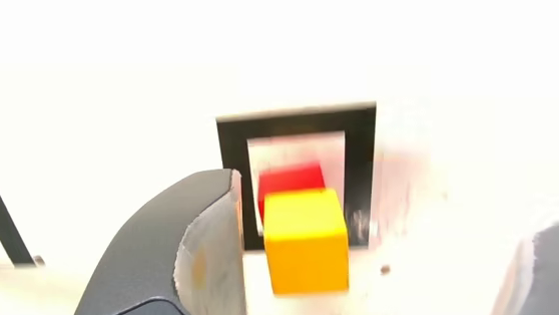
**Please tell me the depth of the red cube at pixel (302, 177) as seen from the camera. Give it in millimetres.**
249mm.

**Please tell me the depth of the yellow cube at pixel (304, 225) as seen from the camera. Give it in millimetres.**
201mm.

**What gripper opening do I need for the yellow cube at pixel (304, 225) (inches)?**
1.6in.

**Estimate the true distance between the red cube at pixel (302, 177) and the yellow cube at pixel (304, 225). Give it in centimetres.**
5.6cm.

